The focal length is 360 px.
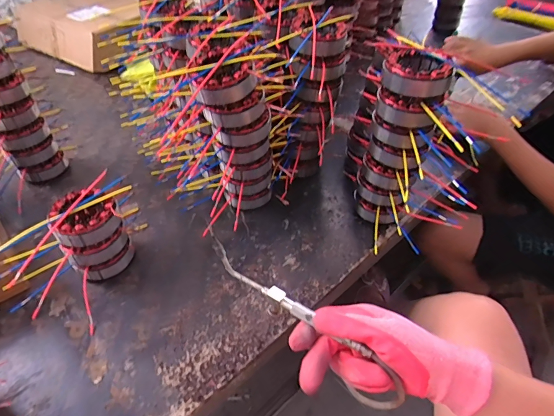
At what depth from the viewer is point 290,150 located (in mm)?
655

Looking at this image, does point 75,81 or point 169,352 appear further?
point 75,81

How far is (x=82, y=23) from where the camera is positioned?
3.273 feet

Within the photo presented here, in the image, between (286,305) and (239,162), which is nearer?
(286,305)

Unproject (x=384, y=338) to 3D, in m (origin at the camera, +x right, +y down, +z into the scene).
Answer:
(0.087, 0.105, 0.294)

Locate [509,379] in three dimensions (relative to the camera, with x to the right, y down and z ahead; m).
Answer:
(0.199, 0.147, 0.312)

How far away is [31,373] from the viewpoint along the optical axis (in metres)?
0.451

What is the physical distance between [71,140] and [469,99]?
85.5 centimetres

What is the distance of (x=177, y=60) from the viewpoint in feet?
1.954

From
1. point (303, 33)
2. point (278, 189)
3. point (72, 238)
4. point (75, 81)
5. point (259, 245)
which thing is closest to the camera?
point (72, 238)

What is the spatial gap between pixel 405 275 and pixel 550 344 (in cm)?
42.4

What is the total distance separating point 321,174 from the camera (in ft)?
2.352

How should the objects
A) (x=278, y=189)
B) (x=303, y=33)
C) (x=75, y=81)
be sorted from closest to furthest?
(x=303, y=33) → (x=278, y=189) → (x=75, y=81)

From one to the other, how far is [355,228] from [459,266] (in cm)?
36.6

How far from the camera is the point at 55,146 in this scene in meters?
0.700

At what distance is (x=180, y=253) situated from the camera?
1.912 ft

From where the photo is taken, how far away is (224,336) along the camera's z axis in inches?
19.09

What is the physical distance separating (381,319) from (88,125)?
787 millimetres

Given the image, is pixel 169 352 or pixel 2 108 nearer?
pixel 169 352

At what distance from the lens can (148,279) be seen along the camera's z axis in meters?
0.545

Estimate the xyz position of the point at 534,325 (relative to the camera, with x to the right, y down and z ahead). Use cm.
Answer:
(70.6, 32.1, 100.0)

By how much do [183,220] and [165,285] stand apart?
0.133m

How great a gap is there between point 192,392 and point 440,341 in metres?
0.292
